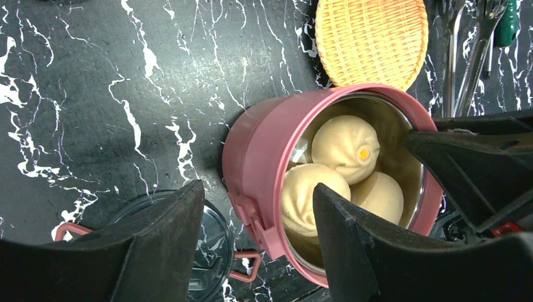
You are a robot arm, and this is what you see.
Sideways move to line up with the woven plate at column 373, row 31, please. (in metres) No need to be exact. Reply in plain English.
=> To be in line with the woven plate, the fingertips should slide 0.15 m right.
Along the approach vector, what's the offset from the TCP to the woven plate (metres)? No need to be exact. Reply in plain English.
=> The forward distance from the fingertips along the gripper's pointing direction to the woven plate is 0.27 m.
